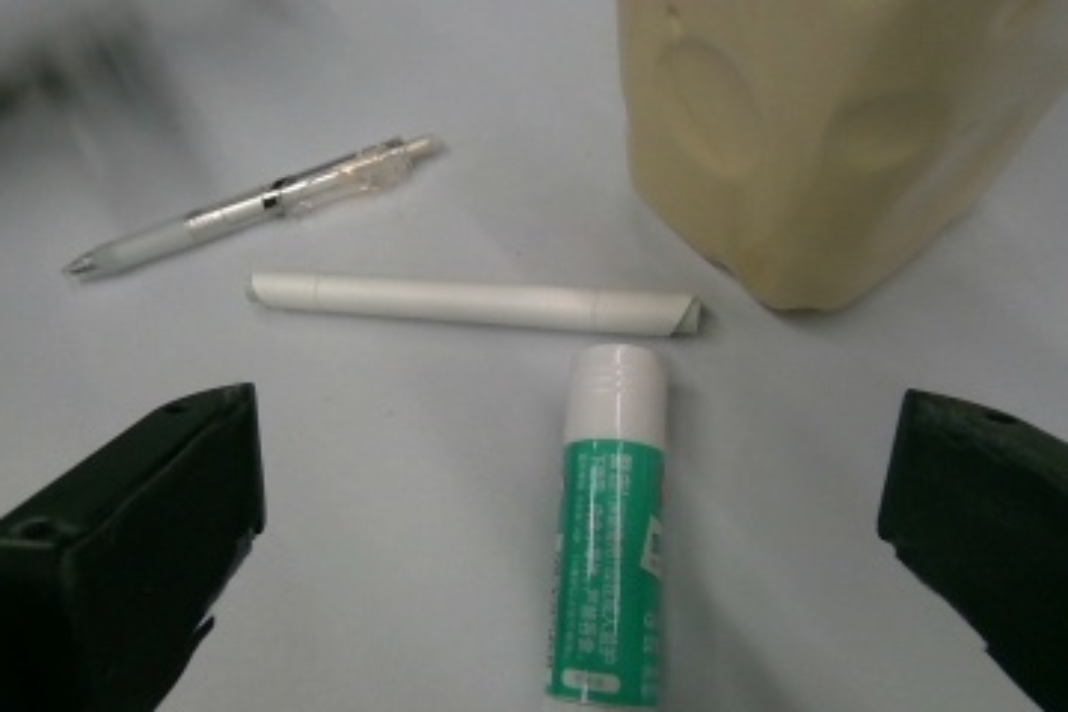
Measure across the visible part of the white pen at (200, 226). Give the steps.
Actual span ≈ 15.0 cm
Endpoints: (64, 272), (438, 147)
Span in the image = sqrt((438 - 64)^2 + (272 - 147)^2) = 394 px
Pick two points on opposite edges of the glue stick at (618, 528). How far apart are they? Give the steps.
Actual span ≈ 2.2 cm
Endpoints: (562, 526), (659, 531)
Span in the image = sqrt((659 - 562)^2 + (531 - 526)^2) = 97 px
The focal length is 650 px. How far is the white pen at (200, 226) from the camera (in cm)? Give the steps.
Distance from the camera = focal length * actual span / span in the image = 650 * 15.0 / 394 = 24.7 cm
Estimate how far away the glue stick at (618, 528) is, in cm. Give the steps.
Distance from the camera = focal length * actual span / span in the image = 650 * 2.2 / 97 = 14.7 cm
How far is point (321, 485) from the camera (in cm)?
19.0
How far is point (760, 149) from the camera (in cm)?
13.1
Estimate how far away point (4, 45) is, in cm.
33.4
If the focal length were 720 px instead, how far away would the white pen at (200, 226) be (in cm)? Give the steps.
Distance from the camera = focal length * actual span / span in the image = 720 * 15.0 / 394 = 27.4 cm
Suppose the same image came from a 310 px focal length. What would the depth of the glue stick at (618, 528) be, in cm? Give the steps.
Distance from the camera = focal length * actual span / span in the image = 310 * 2.2 / 97 = 7.0 cm
